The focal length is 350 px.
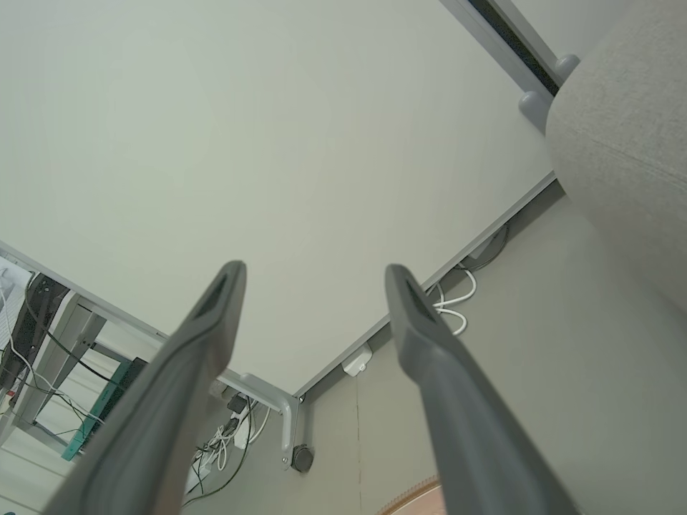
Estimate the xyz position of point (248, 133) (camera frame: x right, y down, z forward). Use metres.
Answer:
(-0.184, -0.239, 0.661)

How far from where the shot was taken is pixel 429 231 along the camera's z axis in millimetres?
790

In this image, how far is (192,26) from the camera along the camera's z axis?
1.849 feet

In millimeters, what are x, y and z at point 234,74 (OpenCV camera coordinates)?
(-196, -328, 606)

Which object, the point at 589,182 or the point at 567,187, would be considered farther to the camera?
the point at 567,187

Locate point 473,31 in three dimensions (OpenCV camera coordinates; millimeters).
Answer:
(220, -384, 598)

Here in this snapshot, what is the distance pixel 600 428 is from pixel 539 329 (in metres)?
0.191

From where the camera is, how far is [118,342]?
6.469 ft

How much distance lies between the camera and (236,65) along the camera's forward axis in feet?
1.967

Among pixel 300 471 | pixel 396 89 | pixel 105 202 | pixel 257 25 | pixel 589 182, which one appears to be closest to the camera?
pixel 589 182

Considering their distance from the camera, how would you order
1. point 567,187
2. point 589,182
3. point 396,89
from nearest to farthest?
point 589,182 < point 567,187 < point 396,89

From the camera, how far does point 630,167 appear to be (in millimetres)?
284

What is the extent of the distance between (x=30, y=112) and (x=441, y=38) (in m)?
0.778

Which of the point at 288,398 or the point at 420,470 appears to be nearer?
the point at 420,470

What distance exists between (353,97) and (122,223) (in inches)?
22.21

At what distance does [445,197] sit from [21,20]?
847mm

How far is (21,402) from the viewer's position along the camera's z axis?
115.4 centimetres

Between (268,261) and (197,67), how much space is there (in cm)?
41.6

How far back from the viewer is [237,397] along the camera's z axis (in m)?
1.448

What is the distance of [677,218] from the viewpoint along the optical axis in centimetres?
24.7

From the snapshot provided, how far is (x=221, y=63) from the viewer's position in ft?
1.958

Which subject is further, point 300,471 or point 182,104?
point 300,471

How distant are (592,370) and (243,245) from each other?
68.0cm
